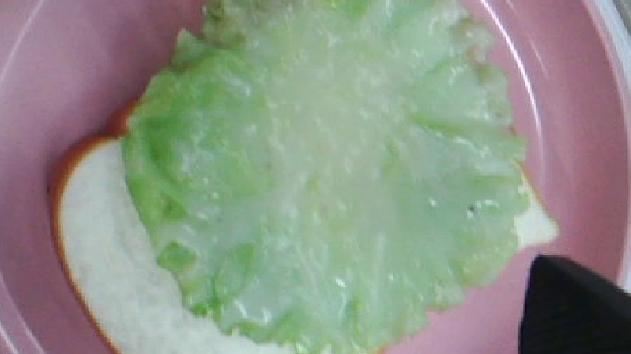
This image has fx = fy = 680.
Report the distance the plate at x=66, y=10 lies ahead of the fingertips along the gripper's heading. Give it in inches.
=> 3.7
Is it a move to the right to line the TCP up with the plate at x=66, y=10? (Y/N)
=> N.
Seen from my wrist camera, is the plate at x=66, y=10 above or below my line, and how far (inches)?
=> 1.4 up
